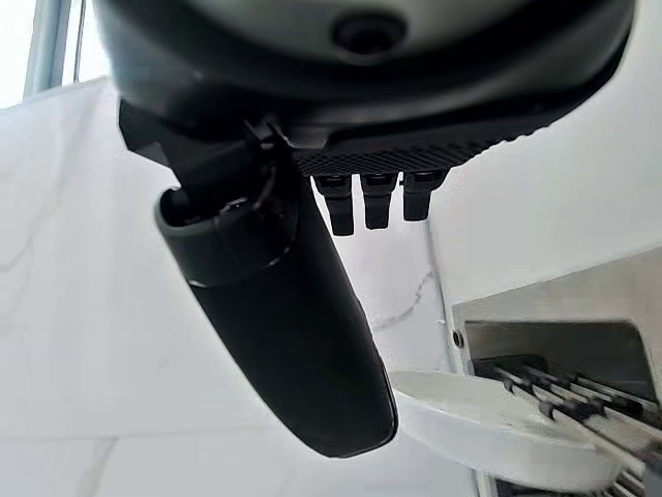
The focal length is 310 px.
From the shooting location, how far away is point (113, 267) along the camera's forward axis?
0.673 metres

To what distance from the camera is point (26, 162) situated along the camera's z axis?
2.560 ft

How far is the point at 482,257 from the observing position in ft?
1.218

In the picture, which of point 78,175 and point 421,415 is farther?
point 78,175

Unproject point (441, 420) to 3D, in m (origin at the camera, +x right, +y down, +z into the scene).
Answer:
(0.069, 0.101, 0.194)

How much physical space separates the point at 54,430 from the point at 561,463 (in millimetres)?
867

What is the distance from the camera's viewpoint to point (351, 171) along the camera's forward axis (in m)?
0.080

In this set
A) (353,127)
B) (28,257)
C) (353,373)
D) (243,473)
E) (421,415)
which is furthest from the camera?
(28,257)

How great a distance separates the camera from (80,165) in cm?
74.0

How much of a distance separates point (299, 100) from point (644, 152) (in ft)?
0.669

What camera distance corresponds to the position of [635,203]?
0.550 feet

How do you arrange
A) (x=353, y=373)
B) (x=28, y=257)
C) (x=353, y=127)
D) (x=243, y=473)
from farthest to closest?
1. (x=28, y=257)
2. (x=243, y=473)
3. (x=353, y=373)
4. (x=353, y=127)

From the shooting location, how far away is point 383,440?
0.092 m

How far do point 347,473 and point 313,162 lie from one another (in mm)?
575

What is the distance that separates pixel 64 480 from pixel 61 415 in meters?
0.124

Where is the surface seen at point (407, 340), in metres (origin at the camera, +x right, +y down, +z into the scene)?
(0.131, 0.138, 0.531)

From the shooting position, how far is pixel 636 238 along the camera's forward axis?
0.551 feet

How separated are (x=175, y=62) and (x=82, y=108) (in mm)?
995

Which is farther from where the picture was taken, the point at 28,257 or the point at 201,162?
the point at 28,257

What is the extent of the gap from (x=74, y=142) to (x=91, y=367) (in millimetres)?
533

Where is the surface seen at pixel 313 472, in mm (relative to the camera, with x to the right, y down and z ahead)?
(-27, 353, 516)

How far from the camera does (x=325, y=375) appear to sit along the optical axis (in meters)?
0.070

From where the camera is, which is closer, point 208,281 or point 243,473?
point 208,281
